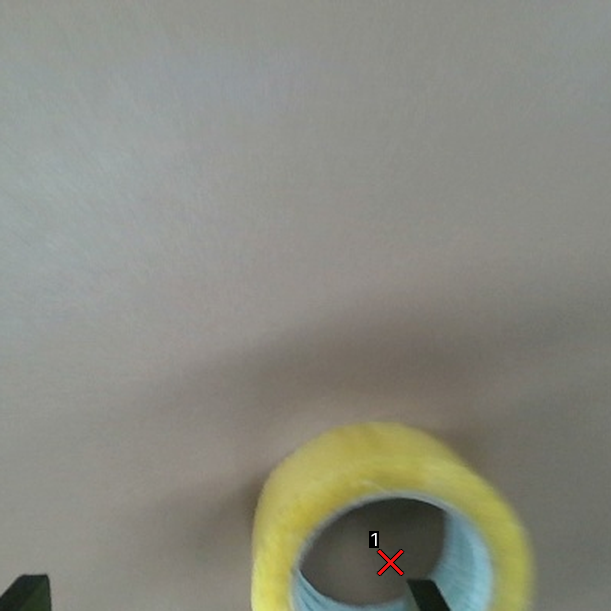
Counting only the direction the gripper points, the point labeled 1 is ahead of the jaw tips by 11.2 cm.
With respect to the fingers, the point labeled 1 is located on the right.
